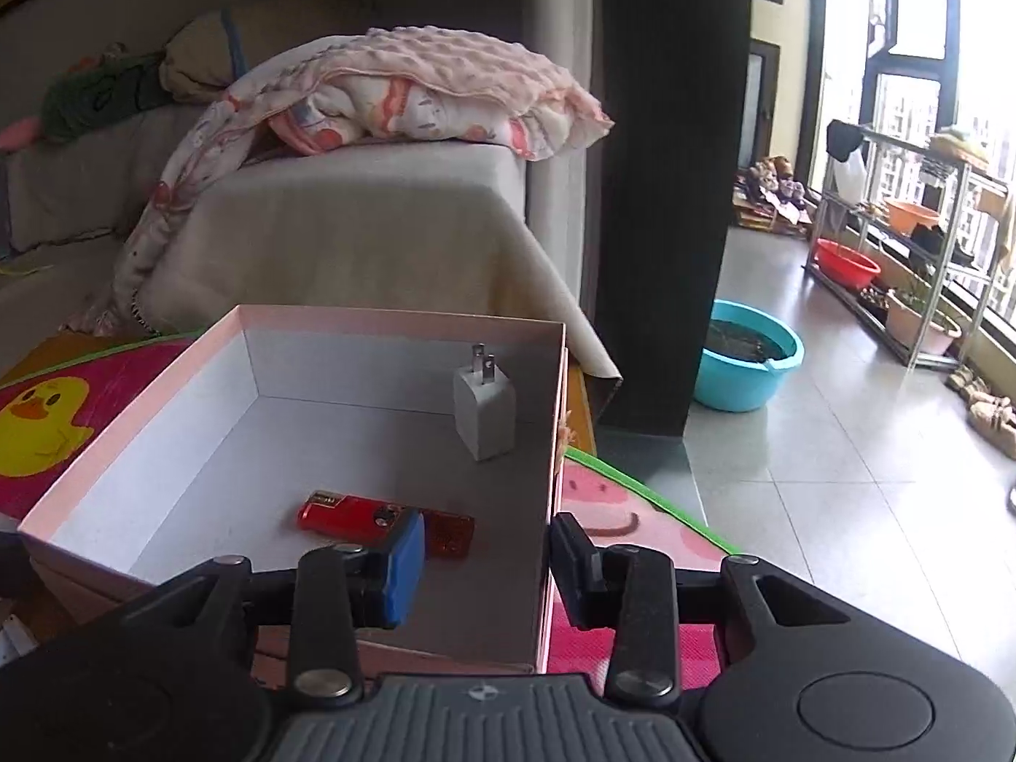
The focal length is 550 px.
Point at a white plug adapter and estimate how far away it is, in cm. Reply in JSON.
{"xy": [485, 414], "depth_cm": 24.0}
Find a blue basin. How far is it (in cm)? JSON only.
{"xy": [750, 371], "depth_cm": 111.5}
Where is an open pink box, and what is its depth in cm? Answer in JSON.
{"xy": [112, 457], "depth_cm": 18.5}
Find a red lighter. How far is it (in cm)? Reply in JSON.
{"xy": [360, 513], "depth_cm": 21.2}
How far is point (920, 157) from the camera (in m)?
1.418
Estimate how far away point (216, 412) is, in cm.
25.8
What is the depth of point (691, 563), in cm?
23.8
